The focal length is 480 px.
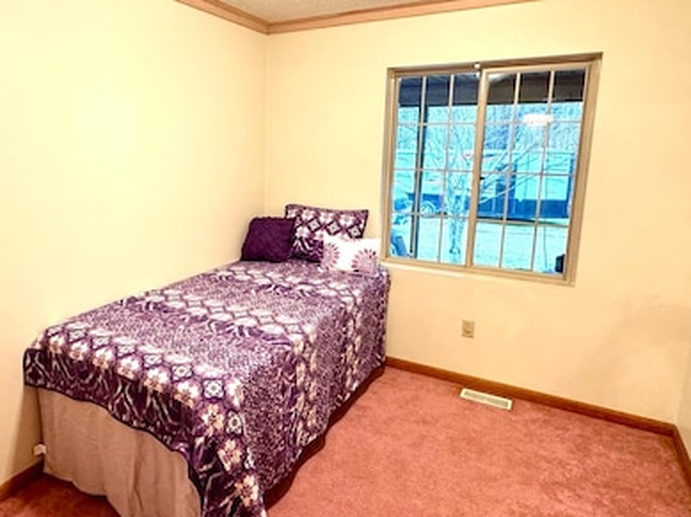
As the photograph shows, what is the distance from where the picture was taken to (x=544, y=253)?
3.26 meters

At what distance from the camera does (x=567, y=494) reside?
2334 millimetres

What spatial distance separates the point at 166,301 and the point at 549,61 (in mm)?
2472

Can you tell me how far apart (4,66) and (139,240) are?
1060 mm

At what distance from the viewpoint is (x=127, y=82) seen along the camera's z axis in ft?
7.21

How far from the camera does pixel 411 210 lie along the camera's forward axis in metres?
3.40

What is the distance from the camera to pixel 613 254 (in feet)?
9.31

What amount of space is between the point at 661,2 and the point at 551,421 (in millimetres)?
2199

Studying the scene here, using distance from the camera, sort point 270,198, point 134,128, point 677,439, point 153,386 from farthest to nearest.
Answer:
1. point 270,198
2. point 677,439
3. point 134,128
4. point 153,386

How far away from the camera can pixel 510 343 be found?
3.10 metres

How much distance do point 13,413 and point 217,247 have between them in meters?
1.55

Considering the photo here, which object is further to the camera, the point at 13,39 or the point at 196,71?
the point at 196,71

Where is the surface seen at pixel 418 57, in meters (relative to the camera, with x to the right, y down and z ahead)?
(0.42, -1.25, 3.00)

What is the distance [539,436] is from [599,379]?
516mm

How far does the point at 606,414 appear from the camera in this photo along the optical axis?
2983mm

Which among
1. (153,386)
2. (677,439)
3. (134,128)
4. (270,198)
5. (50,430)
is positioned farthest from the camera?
(270,198)

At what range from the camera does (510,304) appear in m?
3.06

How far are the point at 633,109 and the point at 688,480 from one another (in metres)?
1.76

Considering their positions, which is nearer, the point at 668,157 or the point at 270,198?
the point at 668,157

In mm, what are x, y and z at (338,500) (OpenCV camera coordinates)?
(-55, 1010, 2107)

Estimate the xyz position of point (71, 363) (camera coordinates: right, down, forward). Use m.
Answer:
(-1.10, 0.42, 1.77)

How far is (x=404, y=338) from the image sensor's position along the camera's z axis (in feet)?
10.9

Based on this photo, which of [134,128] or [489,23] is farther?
[489,23]
